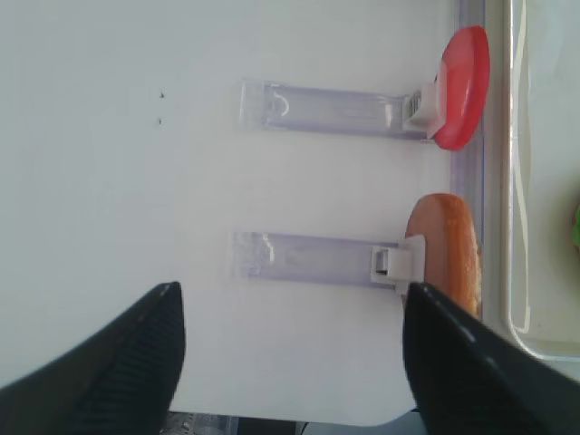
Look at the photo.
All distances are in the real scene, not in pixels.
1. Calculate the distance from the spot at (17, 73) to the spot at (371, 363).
~0.34 metres
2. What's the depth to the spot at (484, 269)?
~0.32 metres
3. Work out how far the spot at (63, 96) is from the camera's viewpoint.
~0.34 metres
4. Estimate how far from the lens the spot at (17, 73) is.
~0.34 metres
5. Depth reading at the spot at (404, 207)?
~0.34 metres
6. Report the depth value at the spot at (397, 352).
~0.32 metres
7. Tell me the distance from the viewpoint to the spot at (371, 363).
~0.32 metres
